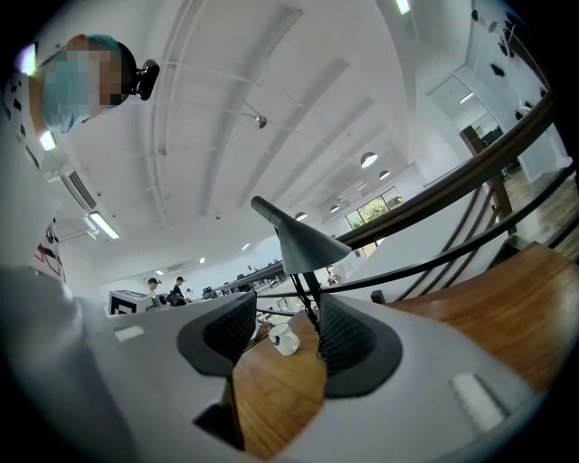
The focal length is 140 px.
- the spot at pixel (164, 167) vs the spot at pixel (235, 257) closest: the spot at pixel (164, 167)
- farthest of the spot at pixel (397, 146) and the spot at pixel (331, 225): the spot at pixel (331, 225)
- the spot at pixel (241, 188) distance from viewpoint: 15.2 ft
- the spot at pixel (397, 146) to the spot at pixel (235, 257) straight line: 29.8 ft
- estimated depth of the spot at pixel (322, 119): 10.4 ft
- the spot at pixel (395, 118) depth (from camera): 9.4 ft
